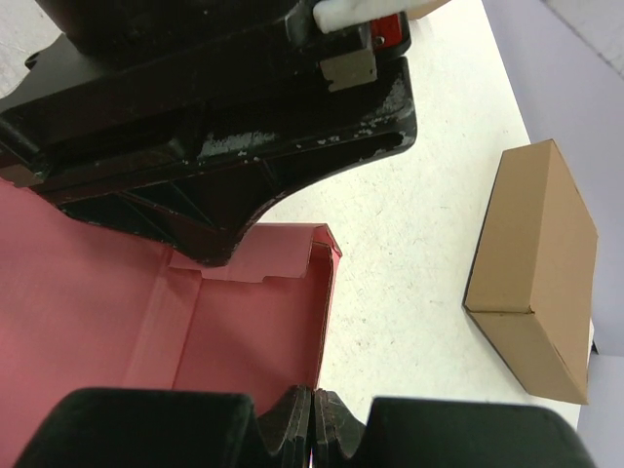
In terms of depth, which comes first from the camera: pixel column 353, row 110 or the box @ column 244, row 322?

pixel column 353, row 110

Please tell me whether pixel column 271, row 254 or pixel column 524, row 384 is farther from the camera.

pixel column 524, row 384

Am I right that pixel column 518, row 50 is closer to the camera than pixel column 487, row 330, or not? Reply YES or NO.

NO

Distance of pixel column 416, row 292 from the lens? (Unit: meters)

0.336 metres

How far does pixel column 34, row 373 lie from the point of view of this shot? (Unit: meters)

0.149 metres

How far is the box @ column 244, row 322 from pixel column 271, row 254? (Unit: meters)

0.037 metres

